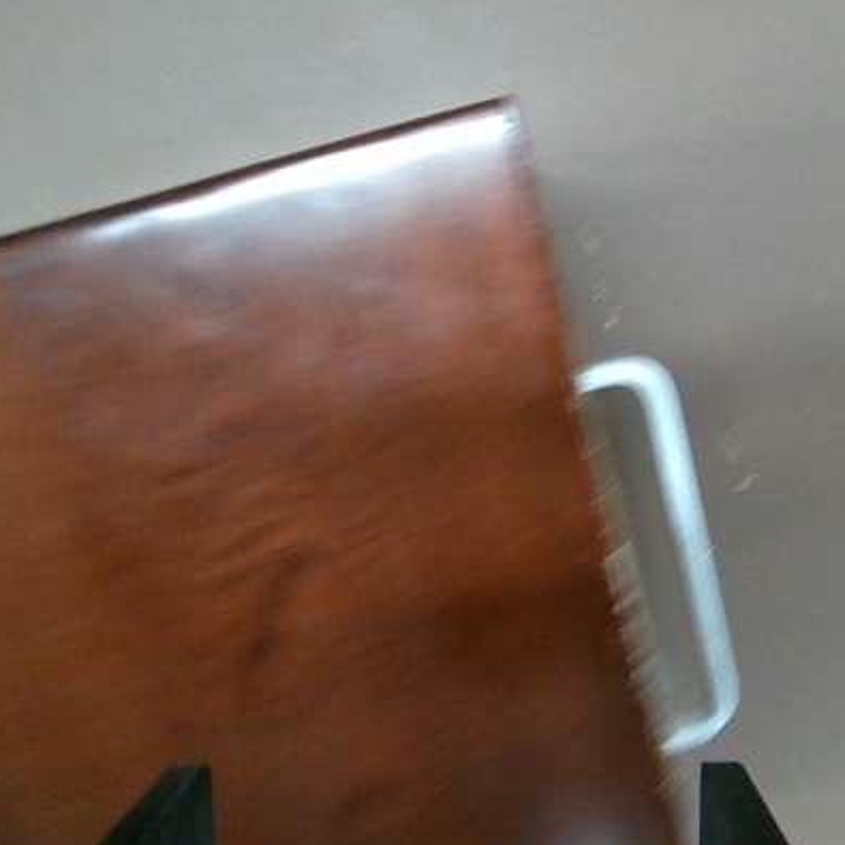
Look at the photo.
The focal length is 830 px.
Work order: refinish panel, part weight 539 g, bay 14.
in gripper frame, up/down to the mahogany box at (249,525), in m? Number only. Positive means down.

-0.036

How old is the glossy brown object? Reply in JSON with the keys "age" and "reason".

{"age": null, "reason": "The photo can't show how old the object is."}

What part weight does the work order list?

The work order lists a part weight of 539 g.

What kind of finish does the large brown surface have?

Glossy, with darker streaks

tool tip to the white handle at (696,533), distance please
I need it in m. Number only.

0.347

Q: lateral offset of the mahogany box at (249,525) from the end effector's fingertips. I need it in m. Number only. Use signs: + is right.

-0.072

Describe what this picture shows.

A blurry close-up shows a shiny reddish-brown object with a pale handle sticking out on its right side, against a plain grey surface, with two dark gripper tips at the bottom edge.

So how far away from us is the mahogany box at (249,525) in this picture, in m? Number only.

0.261

